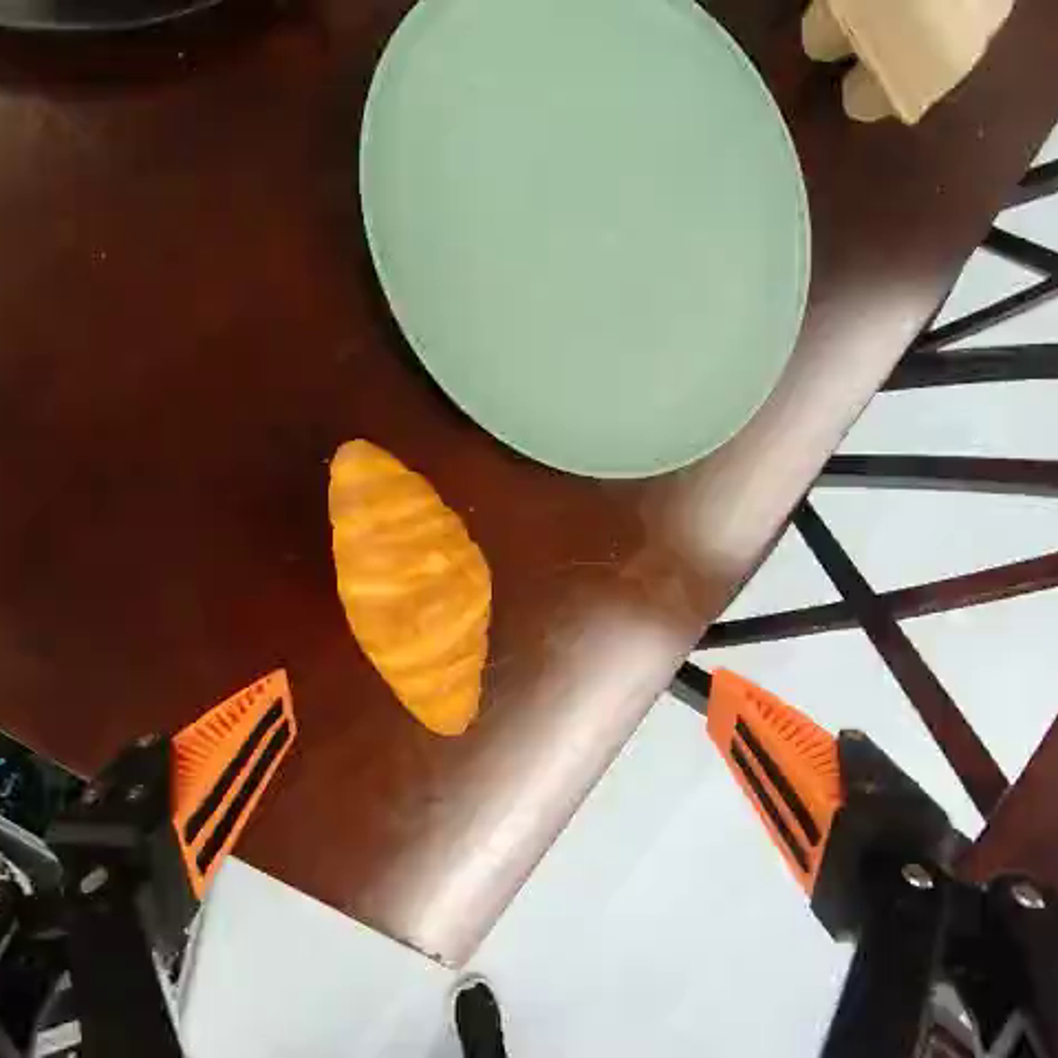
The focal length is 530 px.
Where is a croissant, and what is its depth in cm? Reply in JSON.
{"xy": [415, 591], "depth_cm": 22.0}
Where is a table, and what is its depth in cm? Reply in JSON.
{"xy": [62, 422], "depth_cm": 21.0}
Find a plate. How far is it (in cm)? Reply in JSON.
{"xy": [589, 245], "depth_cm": 27.3}
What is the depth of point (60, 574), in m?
0.21
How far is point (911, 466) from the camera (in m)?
0.55
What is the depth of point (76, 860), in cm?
10.1
